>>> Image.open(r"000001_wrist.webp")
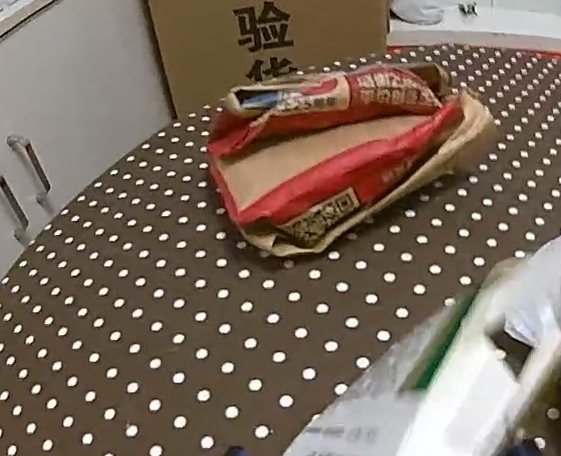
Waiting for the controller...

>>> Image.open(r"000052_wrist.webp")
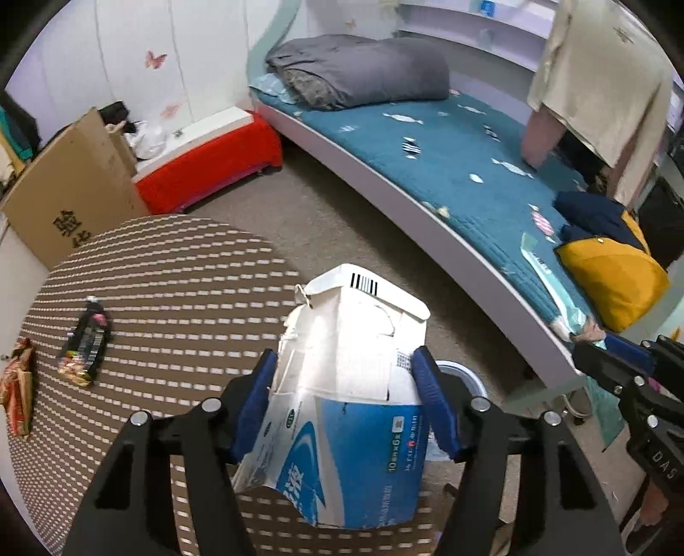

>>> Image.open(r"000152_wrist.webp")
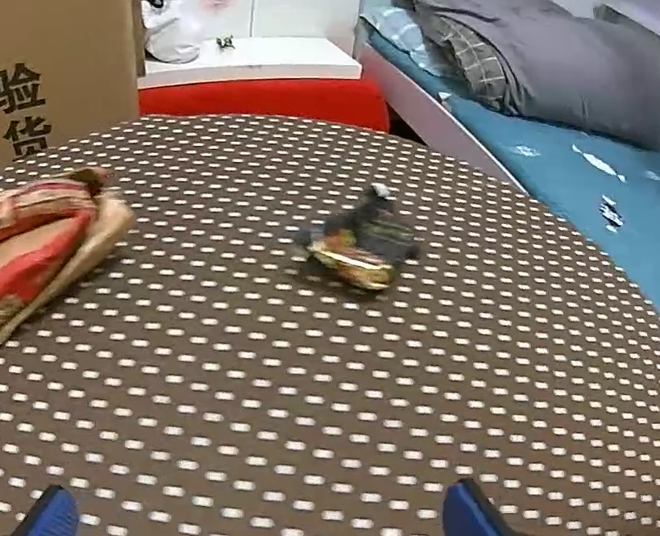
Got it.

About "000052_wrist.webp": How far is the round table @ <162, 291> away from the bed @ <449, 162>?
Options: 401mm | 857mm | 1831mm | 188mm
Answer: 857mm
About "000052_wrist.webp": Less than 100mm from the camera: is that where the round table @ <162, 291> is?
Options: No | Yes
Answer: No
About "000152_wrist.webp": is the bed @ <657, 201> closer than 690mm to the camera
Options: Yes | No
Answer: No
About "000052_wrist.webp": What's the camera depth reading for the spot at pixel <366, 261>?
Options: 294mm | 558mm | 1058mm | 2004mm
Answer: 1058mm
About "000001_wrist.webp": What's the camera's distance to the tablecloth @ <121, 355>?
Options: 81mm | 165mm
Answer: 165mm
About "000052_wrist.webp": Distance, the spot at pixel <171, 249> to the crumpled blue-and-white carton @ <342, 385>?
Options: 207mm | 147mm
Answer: 207mm
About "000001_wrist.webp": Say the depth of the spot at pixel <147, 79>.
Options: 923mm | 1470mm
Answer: 923mm
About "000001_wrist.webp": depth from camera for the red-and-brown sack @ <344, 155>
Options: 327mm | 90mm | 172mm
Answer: 172mm
